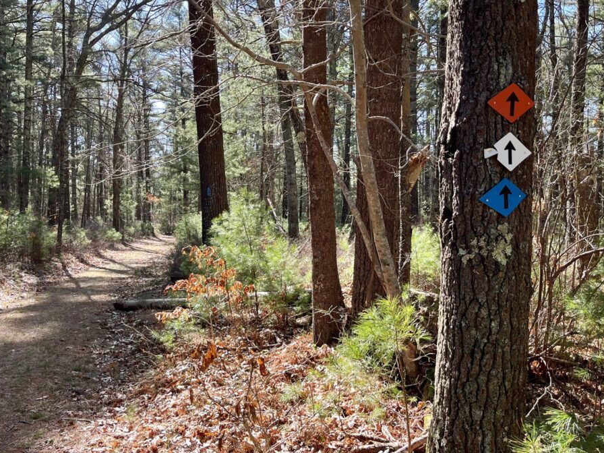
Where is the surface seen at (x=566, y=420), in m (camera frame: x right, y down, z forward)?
(1.31, 0.96, 2.37)

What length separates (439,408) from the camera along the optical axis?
2671 mm

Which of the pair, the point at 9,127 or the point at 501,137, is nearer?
the point at 501,137

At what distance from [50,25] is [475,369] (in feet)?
73.9

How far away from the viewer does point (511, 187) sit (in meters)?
2.45

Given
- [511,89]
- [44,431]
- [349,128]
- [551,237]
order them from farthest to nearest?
1. [349,128]
2. [44,431]
3. [551,237]
4. [511,89]

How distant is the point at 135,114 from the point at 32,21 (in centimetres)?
1304

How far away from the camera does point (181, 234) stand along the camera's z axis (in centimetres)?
1554

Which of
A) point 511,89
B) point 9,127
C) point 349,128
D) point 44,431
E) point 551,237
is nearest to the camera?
point 511,89

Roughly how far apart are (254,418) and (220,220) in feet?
15.8

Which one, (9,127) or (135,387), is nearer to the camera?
(135,387)

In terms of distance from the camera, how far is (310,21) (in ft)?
14.7

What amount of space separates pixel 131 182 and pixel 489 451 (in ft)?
121

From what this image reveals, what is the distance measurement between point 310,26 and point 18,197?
729 inches

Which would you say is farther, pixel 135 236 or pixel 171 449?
pixel 135 236

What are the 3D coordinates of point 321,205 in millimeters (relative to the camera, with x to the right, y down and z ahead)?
(228, -249, 5487)

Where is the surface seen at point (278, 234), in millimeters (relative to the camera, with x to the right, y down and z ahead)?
(-417, 149, 8208)

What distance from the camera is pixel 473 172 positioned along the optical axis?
2.44 meters

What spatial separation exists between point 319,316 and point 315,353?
0.41m

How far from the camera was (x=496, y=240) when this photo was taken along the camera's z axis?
96.4 inches

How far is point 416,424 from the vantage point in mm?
3513

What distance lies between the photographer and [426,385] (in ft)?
12.8

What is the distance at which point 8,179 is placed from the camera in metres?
18.6
